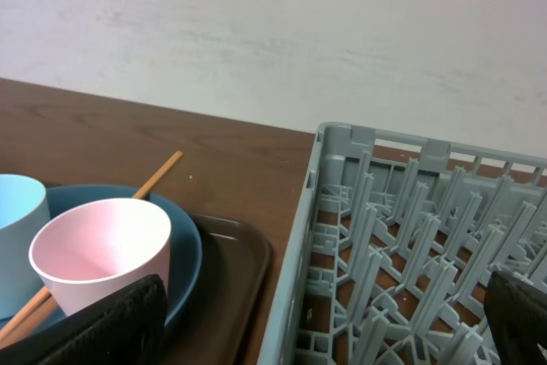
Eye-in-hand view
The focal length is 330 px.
Would you need to add to the white-pink cup at (x=101, y=246)'s x-coordinate to reach the centre's x?
Yes.
Panning which way, left or right, would be sensible if you want the white-pink cup at (x=101, y=246) centred in the shot?
Left.
